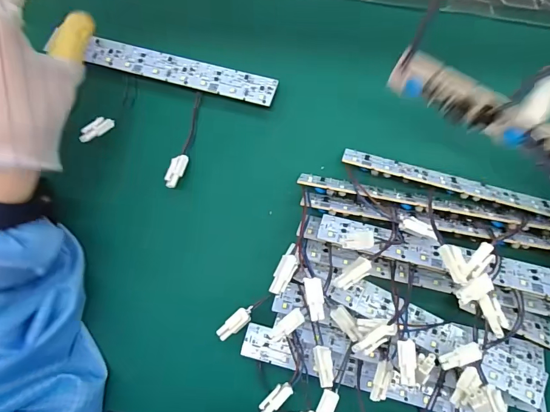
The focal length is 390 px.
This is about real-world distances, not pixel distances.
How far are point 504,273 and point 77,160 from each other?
0.305 m

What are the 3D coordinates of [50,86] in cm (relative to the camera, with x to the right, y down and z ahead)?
(-13.9, -7.4, 24.9)

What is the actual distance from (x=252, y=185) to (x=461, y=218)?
0.545ft

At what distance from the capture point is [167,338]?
32.2 cm

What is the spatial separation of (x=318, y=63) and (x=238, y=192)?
29.9cm

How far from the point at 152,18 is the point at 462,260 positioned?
37.3 cm

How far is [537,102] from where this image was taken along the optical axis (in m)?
0.206

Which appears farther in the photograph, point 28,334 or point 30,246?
point 28,334

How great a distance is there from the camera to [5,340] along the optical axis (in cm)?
27.0

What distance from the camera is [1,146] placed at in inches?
9.30

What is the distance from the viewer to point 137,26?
392 millimetres

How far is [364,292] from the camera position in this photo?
28.1 cm

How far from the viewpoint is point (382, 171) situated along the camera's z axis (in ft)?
0.910

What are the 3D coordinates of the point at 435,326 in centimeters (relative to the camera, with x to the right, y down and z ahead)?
(11.2, 8.4, 26.7)

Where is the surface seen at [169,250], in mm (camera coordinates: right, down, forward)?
(-85, 36, 321)

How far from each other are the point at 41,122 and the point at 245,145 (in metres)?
0.146

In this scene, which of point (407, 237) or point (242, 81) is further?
point (242, 81)

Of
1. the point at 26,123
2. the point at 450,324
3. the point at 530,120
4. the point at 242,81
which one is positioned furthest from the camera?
the point at 242,81

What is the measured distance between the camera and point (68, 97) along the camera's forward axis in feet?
0.860

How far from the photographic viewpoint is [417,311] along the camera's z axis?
27.2 centimetres

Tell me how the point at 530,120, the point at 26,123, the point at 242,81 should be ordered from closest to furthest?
the point at 530,120 < the point at 26,123 < the point at 242,81

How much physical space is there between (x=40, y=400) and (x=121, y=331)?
0.225 ft

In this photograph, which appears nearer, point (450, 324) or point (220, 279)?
point (450, 324)
